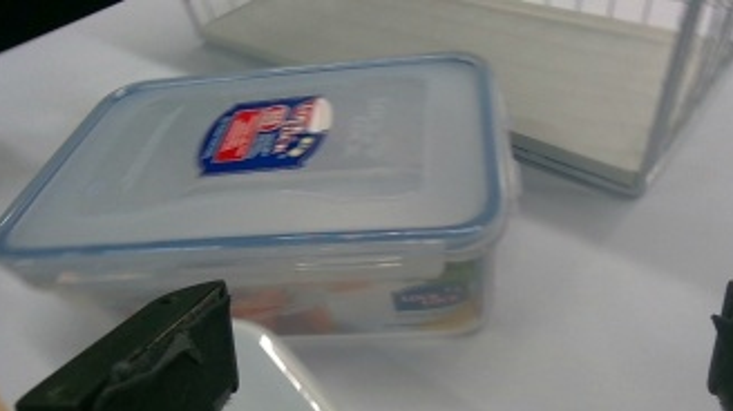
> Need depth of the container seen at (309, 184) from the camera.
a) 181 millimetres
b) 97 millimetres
a
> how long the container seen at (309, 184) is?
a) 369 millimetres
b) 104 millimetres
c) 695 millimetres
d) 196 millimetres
d
